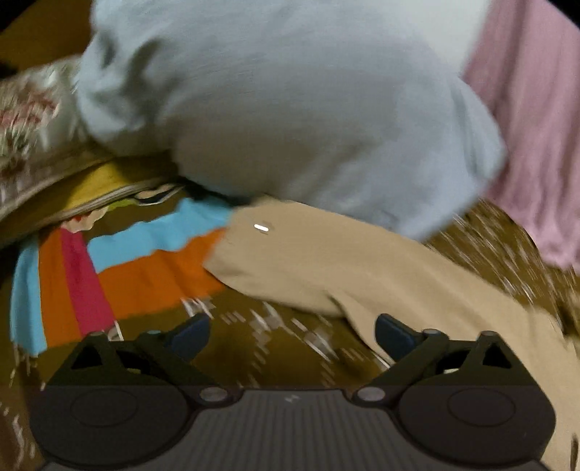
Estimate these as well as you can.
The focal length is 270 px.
Q: What depth would a depth sensor at the camera report for the bed at (247, 348)?
Options: 11.6 cm | 19.7 cm
A: 19.7 cm
Q: quick q: the surface at (240, 84) under 30 cm from the cam?
Options: Yes | No
A: Yes
Q: Estimate how far from the lens the surface at (370, 358) is.
Options: 12.9 cm | 7.9 cm | 21.1 cm | 34.4 cm
A: 21.1 cm
Q: Which is nearer to the camera, would you say: the surface at (490, 427) or the surface at (224, 264)?
Options: the surface at (224, 264) | the surface at (490, 427)
A: the surface at (490, 427)
Q: Which one is farther, camera-wise: the surface at (190, 160) or the surface at (403, 229)?
Options: the surface at (403, 229) | the surface at (190, 160)
A: the surface at (403, 229)
Q: Compute the depth of the surface at (377, 123) in camera coordinates.
Options: 27.6 cm | 14.8 cm
A: 27.6 cm
